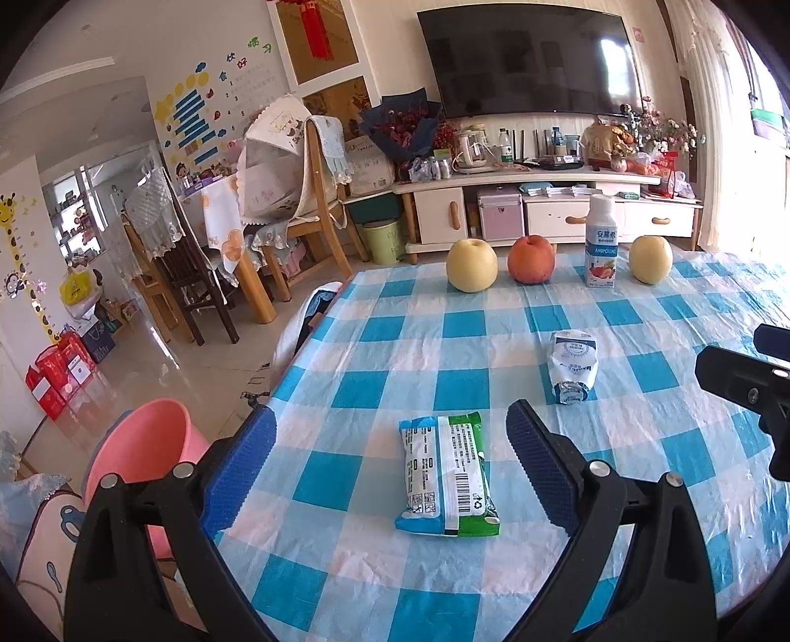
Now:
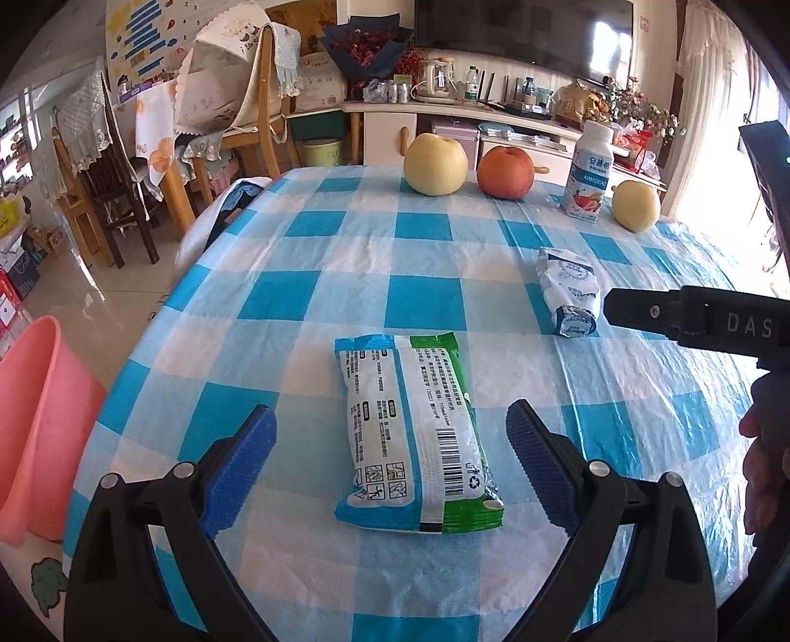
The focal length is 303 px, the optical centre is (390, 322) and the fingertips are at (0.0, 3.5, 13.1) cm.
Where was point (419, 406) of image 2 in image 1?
[447, 460]
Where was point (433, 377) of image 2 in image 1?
[459, 443]
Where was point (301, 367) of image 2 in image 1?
[377, 440]
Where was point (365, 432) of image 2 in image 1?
[414, 476]
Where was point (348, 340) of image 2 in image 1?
[407, 421]
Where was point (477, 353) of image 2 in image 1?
[495, 424]
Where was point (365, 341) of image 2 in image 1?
[418, 422]
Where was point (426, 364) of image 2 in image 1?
[456, 435]
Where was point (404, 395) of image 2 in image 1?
[439, 455]
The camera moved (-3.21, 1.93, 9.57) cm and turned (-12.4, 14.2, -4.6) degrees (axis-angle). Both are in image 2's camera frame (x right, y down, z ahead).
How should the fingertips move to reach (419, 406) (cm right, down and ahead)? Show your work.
Match in image 1: (447, 460)
Lens distortion: too large to triangulate
Depth ≈ 13.7 cm
Right of the camera = (x − centre x) × depth / focal length = (419 − 390) × 13.7 / 303 = 1.3 cm
Down from the camera = (y − centre y) × depth / focal length = (406 − 322) × 13.7 / 303 = 3.8 cm
From the fingertips = (right, down, depth) − fingertips = (1.3, 3.8, 13.7) − (0.0, 3.5, 13.1) = (1.3, 0.3, 0.6) cm
Would the fingertips close on that exact spot? maybe
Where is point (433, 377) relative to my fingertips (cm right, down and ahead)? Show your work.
Match in image 1: (459, 443)
Lens distortion: too large to triangulate
Depth ≈ 15.3 cm
Right of the camera = (x − centre x) × depth / focal length = (433 − 390) × 15.3 / 303 = 2.2 cm
Down from the camera = (y − centre y) × depth / focal length = (377 − 322) × 15.3 / 303 = 2.8 cm
From the fingertips = (right, down, depth) − fingertips = (2.2, 2.8, 15.3) − (0.0, 3.5, 13.1) = (2.2, -0.7, 2.2) cm
Would the fingertips close on that exact spot? no
